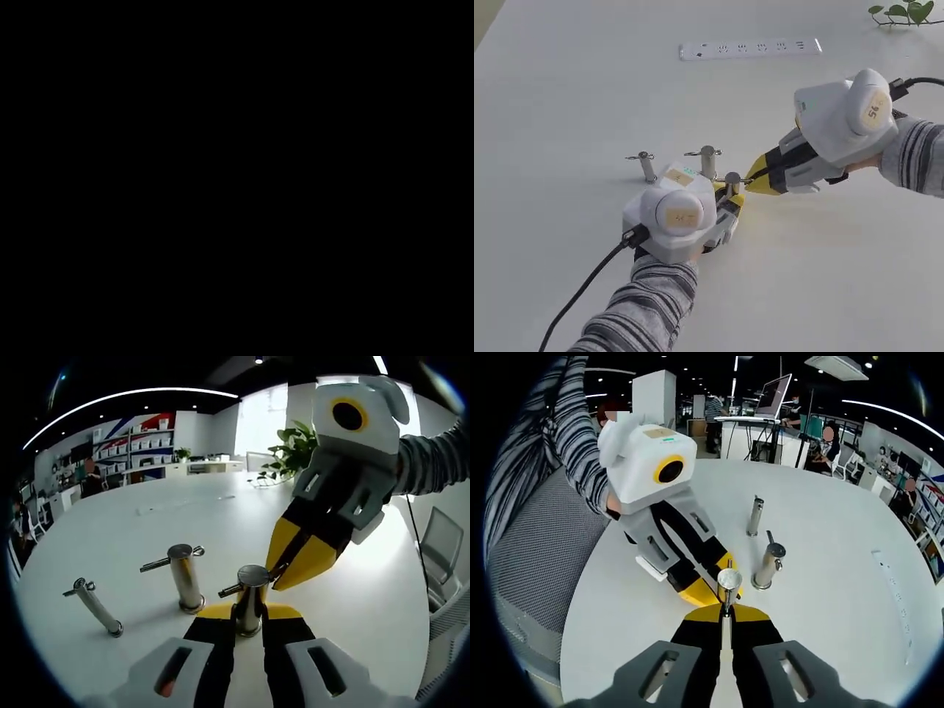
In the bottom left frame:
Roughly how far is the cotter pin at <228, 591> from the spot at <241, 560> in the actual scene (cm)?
~11.9 cm

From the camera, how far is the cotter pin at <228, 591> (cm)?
~8.7 cm

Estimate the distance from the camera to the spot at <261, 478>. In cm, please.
~60.3 cm

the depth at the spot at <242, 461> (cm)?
~379.0 cm

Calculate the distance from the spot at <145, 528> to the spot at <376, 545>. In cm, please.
~50.9 cm

